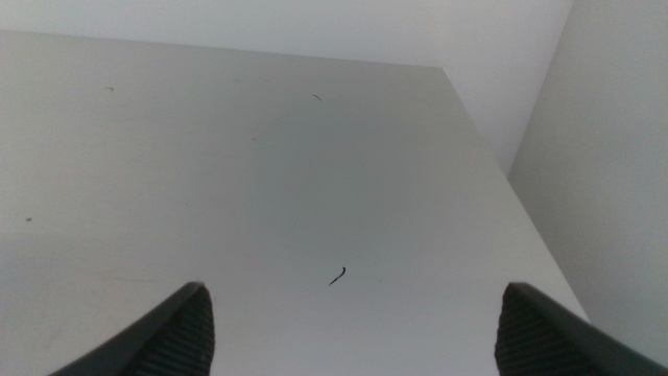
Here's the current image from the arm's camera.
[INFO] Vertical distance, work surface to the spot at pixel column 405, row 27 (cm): 4.8
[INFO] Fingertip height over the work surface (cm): 12.2
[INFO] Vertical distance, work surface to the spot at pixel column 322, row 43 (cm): 2.0
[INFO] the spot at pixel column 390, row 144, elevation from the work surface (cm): 0.0
